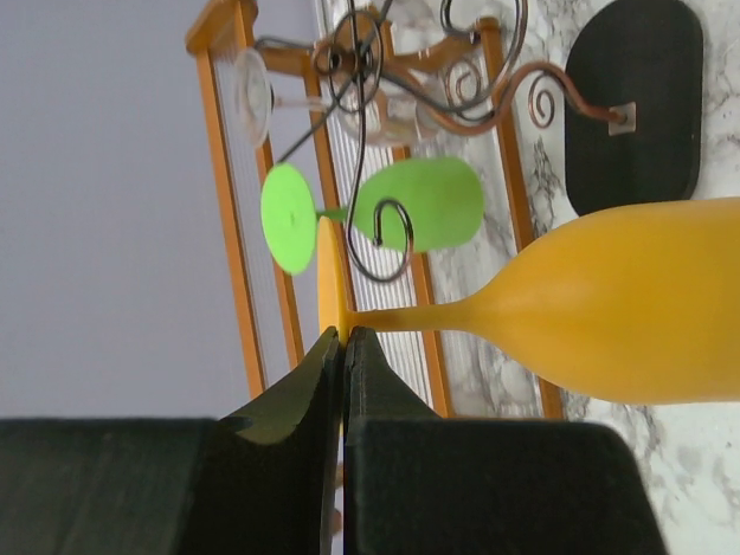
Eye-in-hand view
Looking through the camera, the spot at pixel (441, 376) is about 461 millimetres away.
As far as I can tell, the spot at pixel (559, 367) is 154 millimetres from the camera.
The spot at pixel (31, 277) is at a depth of 509 millimetres.
When the spot at pixel (463, 228) and the spot at pixel (197, 362) are compared by distance to the camera, the closer is the spot at pixel (463, 228).
As far as I can tell, the spot at pixel (561, 367) is 153 millimetres from the camera.
The distance between the lens and the spot at pixel (107, 201) is 567 millimetres.
The direct distance between the spot at pixel (441, 376) and the spot at pixel (197, 362) works out to 342 millimetres.
